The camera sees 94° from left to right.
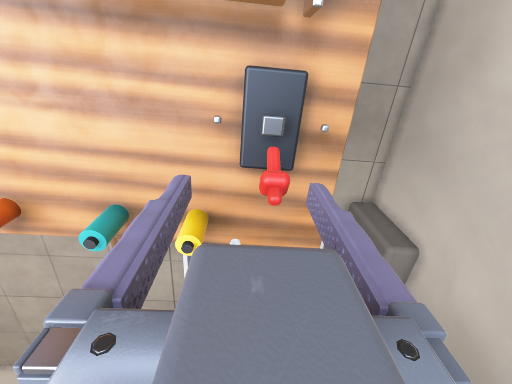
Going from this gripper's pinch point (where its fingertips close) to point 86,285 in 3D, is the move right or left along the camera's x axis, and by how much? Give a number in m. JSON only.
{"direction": "left", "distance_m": 0.049}

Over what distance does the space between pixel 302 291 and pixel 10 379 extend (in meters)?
2.431

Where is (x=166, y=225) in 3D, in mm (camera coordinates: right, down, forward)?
(-42, 16, 113)

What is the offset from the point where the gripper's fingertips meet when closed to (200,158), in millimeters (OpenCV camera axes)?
(-60, -37, 108)

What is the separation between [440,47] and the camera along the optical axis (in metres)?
0.780

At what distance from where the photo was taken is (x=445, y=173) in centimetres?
73.1

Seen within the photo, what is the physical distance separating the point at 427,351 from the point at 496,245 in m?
0.751

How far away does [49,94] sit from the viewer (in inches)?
9.54

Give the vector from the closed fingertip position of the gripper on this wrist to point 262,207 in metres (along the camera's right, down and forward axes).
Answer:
(0.012, 0.021, 0.139)

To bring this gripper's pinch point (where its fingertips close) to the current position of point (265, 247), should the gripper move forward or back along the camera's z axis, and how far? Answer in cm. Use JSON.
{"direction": "back", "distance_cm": 11.9}

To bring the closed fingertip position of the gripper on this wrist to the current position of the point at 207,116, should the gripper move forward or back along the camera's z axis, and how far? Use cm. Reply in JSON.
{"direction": "forward", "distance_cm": 8.8}

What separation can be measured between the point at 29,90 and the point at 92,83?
0.064 metres

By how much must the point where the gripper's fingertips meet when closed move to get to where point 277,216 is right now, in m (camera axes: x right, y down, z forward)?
(0.032, 0.033, 0.146)

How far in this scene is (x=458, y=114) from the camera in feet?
2.294

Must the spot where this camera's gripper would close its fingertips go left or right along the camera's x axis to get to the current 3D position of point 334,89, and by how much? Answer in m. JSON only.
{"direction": "right", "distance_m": 0.085}

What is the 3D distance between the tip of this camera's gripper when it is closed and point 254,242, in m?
0.178

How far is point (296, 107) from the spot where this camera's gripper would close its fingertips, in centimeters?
11.4

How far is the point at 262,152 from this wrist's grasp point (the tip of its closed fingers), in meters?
0.095

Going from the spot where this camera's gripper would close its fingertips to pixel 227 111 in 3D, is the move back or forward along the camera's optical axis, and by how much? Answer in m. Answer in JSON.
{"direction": "forward", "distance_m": 0.086}

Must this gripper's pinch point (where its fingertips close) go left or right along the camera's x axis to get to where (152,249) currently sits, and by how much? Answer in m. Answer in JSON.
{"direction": "left", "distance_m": 0.038}
